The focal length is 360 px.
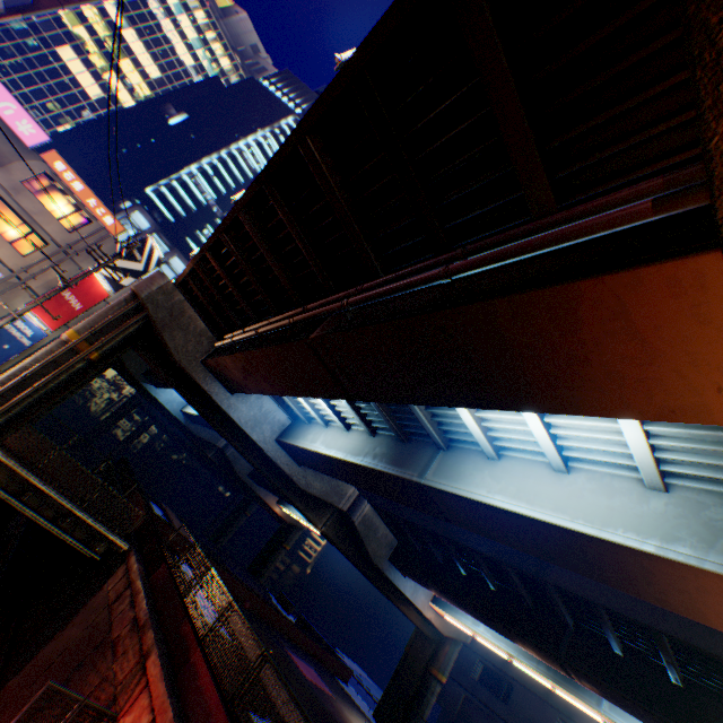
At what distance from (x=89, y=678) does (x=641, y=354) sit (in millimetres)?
17129

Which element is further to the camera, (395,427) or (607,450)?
(395,427)

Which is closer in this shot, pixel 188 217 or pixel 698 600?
pixel 698 600

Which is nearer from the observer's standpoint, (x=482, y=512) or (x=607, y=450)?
(x=607, y=450)

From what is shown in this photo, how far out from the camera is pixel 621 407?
14.8 ft

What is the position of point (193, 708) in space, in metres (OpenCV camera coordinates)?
(-3.97, 8.23, 8.56)

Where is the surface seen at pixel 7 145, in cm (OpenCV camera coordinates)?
(-2183, -1333, 2228)

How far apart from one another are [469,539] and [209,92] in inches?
2803

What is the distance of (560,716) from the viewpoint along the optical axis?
2828cm

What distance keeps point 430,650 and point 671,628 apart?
21069mm

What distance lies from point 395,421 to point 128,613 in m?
11.9

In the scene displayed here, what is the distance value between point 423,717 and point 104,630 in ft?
73.5

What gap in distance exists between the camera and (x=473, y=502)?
9.19 meters

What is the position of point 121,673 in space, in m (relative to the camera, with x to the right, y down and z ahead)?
(-7.09, 9.23, 10.68)

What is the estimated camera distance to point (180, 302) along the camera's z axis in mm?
16531

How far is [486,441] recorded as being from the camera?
9273 millimetres

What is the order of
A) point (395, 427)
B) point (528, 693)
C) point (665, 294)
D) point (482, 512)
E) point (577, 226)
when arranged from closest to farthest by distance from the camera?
point (665, 294) < point (577, 226) < point (482, 512) < point (395, 427) < point (528, 693)

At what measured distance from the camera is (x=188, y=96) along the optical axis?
55281 mm

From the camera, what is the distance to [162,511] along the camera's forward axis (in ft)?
106

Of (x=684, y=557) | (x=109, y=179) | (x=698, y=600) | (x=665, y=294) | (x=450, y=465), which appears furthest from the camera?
(x=109, y=179)

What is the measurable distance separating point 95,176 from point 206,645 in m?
58.6

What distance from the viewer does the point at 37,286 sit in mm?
22812

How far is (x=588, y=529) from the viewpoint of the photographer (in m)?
7.01
